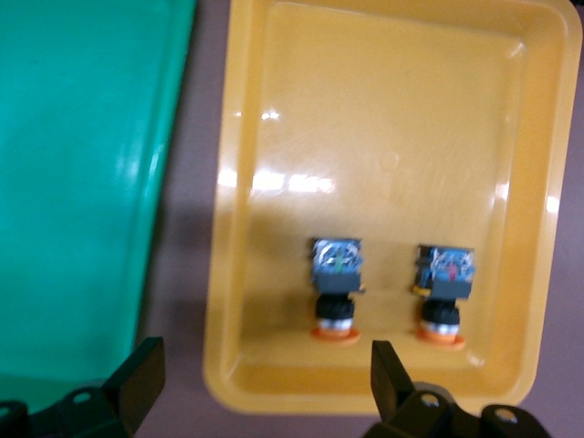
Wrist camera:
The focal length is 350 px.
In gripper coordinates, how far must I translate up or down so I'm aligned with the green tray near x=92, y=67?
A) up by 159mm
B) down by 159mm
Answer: A
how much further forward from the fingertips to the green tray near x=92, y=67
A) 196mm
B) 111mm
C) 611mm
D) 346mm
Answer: B
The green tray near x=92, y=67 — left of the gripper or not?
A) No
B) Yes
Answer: B
